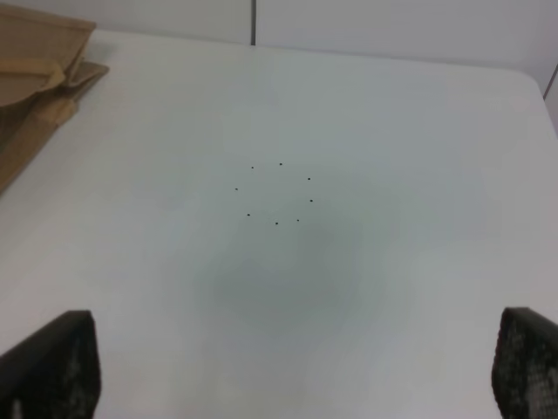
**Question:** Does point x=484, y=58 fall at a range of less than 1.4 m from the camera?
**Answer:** yes

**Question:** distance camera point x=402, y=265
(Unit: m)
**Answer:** 0.474

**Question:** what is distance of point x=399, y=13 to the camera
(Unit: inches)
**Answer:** 26.1

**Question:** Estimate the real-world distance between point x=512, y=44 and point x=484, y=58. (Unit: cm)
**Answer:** 3.6

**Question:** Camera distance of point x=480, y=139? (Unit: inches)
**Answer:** 23.4

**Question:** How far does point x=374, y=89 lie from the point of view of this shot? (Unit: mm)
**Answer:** 650

